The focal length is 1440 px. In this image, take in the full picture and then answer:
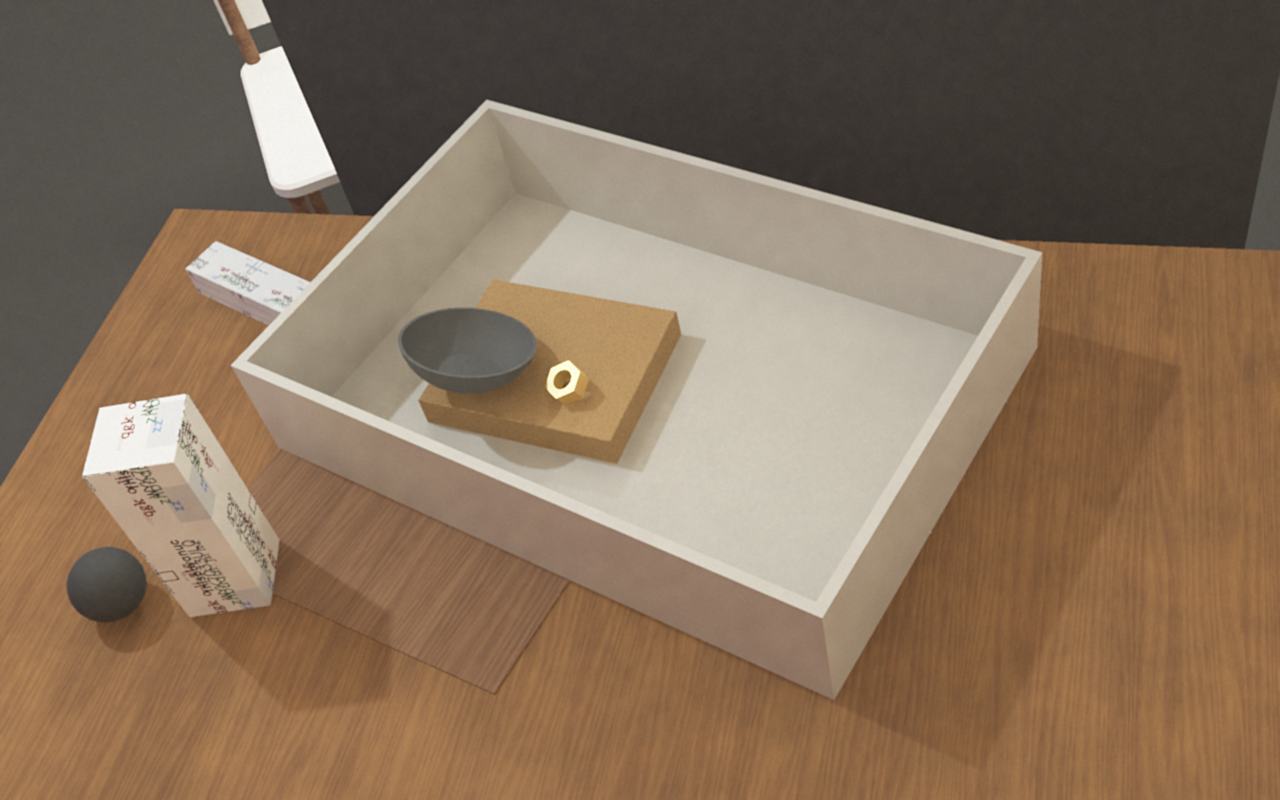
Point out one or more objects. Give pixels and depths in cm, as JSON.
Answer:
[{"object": "box", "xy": [244, 282], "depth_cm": 149.8}, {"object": "nut", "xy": [560, 378], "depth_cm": 131.4}]

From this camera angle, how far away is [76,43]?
3.669 meters

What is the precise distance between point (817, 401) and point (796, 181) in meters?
0.618

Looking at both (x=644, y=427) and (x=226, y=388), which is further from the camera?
(x=226, y=388)

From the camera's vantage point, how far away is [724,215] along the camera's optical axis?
139.8 centimetres

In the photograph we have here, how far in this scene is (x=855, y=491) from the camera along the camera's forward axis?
4.046 ft

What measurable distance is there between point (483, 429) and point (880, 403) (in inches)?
14.43

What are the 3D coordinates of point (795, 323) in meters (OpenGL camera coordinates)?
(0.149, 0.073, -1.372)

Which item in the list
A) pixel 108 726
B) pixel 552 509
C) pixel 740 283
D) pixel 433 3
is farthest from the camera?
pixel 433 3

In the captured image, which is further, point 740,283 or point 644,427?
point 740,283

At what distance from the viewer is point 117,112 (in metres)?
3.433

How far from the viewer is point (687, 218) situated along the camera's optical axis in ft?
4.703

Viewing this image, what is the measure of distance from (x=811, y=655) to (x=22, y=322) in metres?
2.404

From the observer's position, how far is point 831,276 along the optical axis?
1.376 m

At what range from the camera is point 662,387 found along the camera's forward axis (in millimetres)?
1348

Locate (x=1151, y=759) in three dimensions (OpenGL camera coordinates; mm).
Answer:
(371, -261, -1041)

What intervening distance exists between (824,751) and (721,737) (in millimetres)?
80

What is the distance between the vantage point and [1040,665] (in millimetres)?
1104
